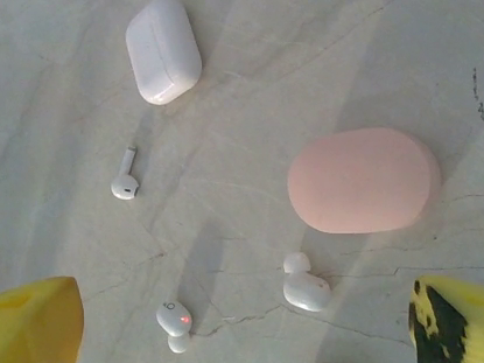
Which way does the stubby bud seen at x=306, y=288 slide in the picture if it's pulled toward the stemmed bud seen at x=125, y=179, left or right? Left
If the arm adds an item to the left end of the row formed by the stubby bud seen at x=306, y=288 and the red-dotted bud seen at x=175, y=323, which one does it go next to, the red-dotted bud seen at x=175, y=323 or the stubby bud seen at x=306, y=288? The red-dotted bud
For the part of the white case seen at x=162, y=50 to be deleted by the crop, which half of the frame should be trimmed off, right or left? Left
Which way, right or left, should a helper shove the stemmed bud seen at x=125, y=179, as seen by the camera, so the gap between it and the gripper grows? Left
